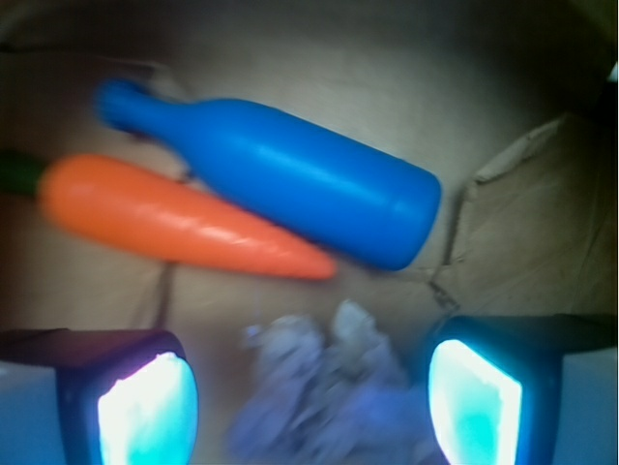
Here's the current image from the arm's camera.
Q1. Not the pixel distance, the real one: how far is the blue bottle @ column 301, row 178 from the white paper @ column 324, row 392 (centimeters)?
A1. About 5.8 centimeters, straight-line.

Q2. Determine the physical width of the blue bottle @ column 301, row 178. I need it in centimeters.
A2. 3.1 centimeters or so.

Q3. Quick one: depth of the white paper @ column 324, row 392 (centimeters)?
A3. Around 8.3 centimeters.

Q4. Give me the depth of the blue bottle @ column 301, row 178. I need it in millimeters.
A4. Depth: 91 millimeters.

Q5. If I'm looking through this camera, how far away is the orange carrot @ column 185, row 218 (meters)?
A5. The camera is 0.095 meters from the orange carrot @ column 185, row 218.

